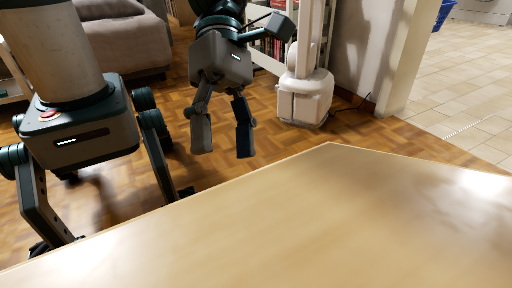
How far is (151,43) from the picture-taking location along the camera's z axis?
156.9cm

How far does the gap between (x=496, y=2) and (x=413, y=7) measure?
2660 mm

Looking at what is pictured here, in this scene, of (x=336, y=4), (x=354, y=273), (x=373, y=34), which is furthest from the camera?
(x=336, y=4)

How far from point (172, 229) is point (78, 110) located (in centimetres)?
62.9

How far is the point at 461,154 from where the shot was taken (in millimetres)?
1049

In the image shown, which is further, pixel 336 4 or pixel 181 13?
pixel 181 13

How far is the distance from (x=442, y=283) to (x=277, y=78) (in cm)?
172.7

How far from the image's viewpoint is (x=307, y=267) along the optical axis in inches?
5.63

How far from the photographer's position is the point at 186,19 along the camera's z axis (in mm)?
3262

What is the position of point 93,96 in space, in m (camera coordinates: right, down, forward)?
(-0.429, -0.125, 0.666)

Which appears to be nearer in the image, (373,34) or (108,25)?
(373,34)

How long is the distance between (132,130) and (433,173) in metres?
0.68

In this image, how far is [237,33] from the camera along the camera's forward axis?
312 millimetres

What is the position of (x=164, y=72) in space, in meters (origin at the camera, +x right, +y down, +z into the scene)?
(-0.653, -0.510, 1.799)

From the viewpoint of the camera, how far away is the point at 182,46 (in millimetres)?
2527

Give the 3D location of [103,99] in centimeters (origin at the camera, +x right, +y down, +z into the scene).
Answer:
(-40.9, -11.9, 67.7)

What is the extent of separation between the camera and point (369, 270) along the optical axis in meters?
0.14

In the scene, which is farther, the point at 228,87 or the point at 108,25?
the point at 108,25

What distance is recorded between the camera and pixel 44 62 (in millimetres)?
575

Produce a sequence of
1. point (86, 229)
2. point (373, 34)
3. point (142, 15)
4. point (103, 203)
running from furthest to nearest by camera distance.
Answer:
point (142, 15) > point (373, 34) > point (103, 203) > point (86, 229)

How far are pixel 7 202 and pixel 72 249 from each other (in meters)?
1.12

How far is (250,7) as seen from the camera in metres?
1.48

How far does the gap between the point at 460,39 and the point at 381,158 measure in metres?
2.97
